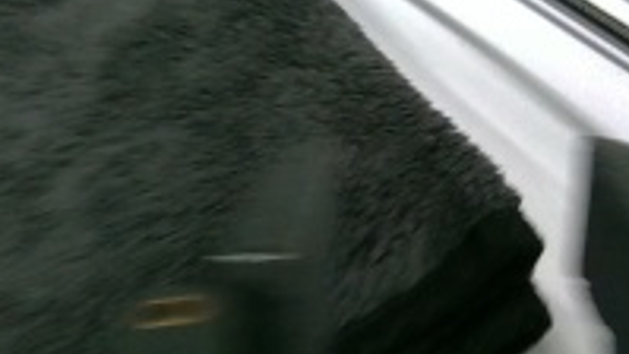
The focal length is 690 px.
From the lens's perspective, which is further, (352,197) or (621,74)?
(621,74)

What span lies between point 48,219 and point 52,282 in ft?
0.056

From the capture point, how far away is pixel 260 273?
0.070m

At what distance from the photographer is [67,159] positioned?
0.158 meters

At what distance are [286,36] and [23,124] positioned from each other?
0.209 ft

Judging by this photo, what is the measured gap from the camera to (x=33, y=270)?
0.138 metres

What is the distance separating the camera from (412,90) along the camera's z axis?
0.150m

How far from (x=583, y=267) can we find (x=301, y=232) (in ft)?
0.141

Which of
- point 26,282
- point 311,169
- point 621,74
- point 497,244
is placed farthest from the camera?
point 621,74

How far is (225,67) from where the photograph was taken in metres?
0.166

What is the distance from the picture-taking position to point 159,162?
15.1 centimetres

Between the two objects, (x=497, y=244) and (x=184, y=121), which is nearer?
(x=497, y=244)

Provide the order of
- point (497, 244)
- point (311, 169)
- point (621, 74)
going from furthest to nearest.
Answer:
1. point (621, 74)
2. point (497, 244)
3. point (311, 169)

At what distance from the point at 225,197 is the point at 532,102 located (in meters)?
0.074

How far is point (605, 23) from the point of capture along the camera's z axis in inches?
6.38

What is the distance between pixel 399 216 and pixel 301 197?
0.041 m

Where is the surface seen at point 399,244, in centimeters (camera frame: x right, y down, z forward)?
(1.4, 1.1, 11.3)

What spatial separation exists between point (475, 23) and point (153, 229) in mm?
94

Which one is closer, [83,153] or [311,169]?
[311,169]

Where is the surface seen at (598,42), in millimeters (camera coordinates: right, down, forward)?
(71, -33, 162)

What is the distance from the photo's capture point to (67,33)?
180mm

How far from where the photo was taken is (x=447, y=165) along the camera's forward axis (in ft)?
0.421

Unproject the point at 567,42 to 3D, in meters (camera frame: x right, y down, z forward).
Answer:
(0.063, -0.034, 0.164)
